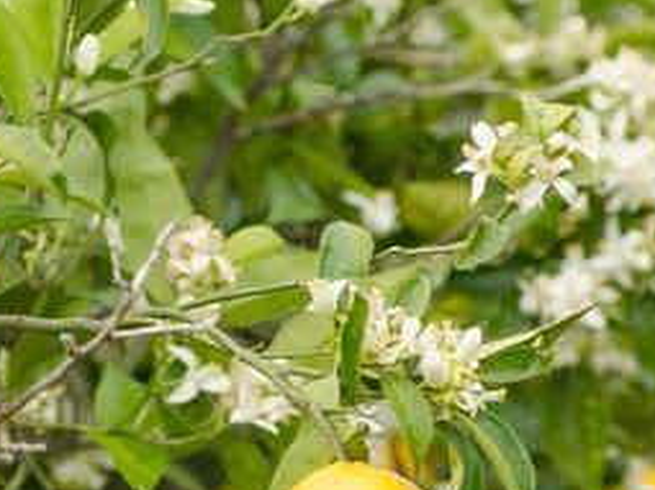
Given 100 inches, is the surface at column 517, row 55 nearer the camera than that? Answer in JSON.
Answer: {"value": true}
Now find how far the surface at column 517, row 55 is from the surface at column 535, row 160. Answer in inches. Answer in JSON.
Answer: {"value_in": 13.1}
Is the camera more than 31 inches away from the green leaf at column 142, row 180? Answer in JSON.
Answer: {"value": true}
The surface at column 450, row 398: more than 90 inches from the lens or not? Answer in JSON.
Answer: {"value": false}
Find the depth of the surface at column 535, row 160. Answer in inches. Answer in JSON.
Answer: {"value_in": 39.2}
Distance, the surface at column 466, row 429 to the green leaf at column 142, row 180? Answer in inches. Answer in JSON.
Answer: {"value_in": 9.0}
